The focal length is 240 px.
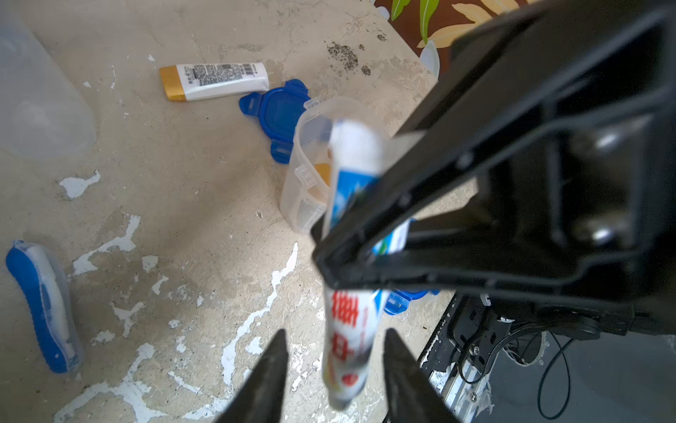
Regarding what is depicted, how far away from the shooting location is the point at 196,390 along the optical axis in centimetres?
21.4

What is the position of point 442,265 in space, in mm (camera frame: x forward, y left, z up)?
(68, -30, -15)

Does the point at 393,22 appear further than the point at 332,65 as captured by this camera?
Yes

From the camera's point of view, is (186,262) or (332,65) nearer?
(186,262)

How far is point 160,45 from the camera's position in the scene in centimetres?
29.9

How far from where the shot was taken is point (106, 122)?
9.93 inches

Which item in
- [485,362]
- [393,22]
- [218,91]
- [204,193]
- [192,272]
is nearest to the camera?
[192,272]

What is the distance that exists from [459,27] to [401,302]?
487 millimetres

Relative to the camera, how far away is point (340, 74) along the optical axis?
1.271ft

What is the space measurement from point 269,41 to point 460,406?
0.531 metres

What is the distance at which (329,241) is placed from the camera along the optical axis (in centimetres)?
6.6

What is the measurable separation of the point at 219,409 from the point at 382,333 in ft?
0.588

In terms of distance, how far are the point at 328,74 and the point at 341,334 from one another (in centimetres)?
38.5

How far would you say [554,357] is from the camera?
35.6 cm

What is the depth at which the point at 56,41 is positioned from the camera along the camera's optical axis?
0.260 metres

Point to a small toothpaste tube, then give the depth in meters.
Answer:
[346, 348], 0.078 meters

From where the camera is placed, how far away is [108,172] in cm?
24.0

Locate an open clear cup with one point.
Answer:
(310, 175)

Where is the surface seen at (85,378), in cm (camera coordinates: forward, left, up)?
(19.3, 20.5, -12.9)

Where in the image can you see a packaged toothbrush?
(48, 303)
